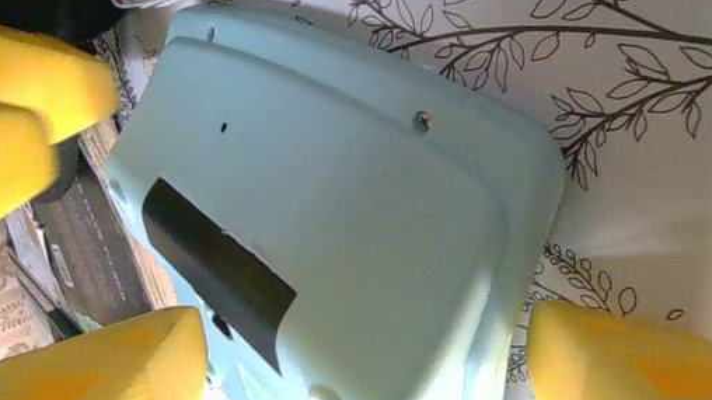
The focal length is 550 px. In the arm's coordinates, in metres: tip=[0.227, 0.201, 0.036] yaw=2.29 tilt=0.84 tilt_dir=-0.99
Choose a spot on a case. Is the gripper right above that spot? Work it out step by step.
Case: at (342, 233)
Spot straight below the gripper: (367, 329)
Gap right in the image ≈ -0.006 m
Gap up in the image ≈ 0.016 m
Image right, in the arm's axes = (cos(yaw), sin(yaw)) = (cos(2.29), sin(2.29)) = (-0.659, 0.752)
Image up, in the arm's axes = (-sin(yaw), cos(yaw)) = (-0.752, -0.659)
Move = gap right · image right + gap up · image up = -0.006 · (-0.659, 0.752) + 0.016 · (-0.752, -0.659) = (-0.008, -0.015) m
New position = tip + move = (0.227, 0.201) + (-0.008, -0.015) = (0.219, 0.186) m
Length of the move = √((-0.008)² + (-0.015)²) = 0.017 m
Lined up (within 0.02 m)? 0.017 < 0.02, so yes
